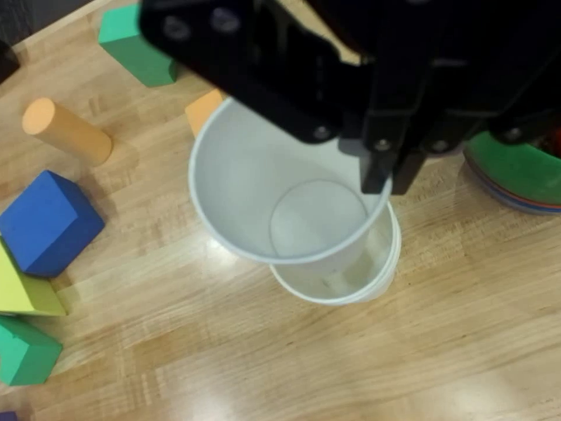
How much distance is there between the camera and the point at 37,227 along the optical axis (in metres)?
0.456

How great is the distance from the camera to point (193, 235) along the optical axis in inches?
16.67

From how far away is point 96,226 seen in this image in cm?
46.5

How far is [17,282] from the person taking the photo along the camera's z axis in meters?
0.443

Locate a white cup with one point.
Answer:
(276, 193)

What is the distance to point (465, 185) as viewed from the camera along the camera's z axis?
35.0cm

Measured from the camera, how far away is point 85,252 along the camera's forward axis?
464 millimetres

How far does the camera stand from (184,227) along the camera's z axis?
16.86 inches
